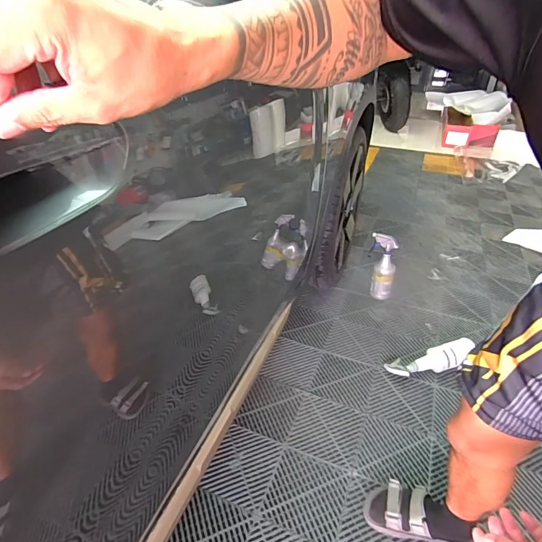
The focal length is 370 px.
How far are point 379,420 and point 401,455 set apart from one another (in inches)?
4.83

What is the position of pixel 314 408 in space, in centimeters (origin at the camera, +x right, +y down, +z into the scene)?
(14.4, 45.9, 123.4)

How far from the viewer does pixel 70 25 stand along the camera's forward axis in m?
0.17

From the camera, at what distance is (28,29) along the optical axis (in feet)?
0.52

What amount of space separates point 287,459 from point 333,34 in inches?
43.07

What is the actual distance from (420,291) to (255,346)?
43.05 inches

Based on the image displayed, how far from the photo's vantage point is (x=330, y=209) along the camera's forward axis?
4.355ft

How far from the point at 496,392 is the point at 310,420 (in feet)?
2.54

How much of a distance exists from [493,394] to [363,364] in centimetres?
88.0

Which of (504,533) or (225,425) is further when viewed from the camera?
(225,425)

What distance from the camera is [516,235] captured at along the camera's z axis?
2208 millimetres

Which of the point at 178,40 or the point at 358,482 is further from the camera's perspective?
the point at 358,482

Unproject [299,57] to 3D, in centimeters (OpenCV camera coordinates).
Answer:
(2.2, -16.0, 27.4)

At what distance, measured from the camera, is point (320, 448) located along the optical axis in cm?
112.1

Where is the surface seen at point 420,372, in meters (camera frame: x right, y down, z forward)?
(0.537, 0.364, 1.320)

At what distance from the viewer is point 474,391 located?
55.5 cm

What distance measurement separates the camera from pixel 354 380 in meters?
1.33

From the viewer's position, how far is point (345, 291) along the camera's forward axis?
177.2 cm

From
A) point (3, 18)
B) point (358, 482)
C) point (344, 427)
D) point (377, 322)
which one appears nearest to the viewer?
point (3, 18)

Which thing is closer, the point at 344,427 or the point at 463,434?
the point at 463,434

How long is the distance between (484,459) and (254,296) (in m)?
0.71

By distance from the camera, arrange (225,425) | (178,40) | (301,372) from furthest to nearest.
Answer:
(301,372), (225,425), (178,40)

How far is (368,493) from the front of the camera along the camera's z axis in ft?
3.31
